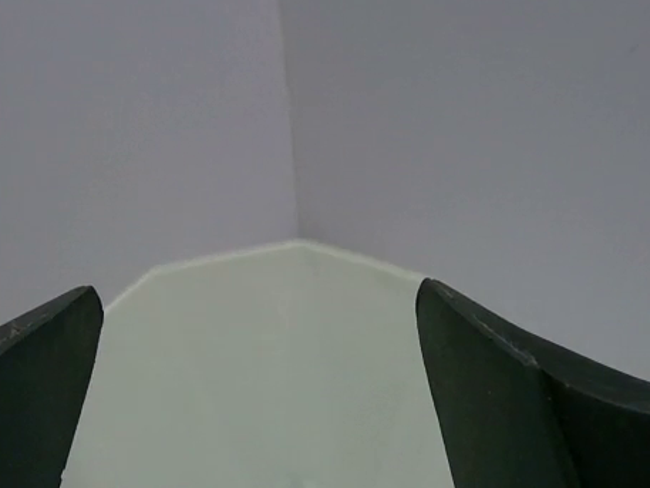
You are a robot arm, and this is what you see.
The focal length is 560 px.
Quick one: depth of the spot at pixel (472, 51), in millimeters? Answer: 444 mm
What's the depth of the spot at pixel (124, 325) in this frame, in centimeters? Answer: 27.8 cm
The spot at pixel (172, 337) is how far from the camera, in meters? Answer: 0.301 m
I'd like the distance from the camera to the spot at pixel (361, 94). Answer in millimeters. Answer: 553 mm
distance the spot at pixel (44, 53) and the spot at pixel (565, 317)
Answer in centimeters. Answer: 47.8 cm
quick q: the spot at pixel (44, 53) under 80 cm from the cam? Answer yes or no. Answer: Yes
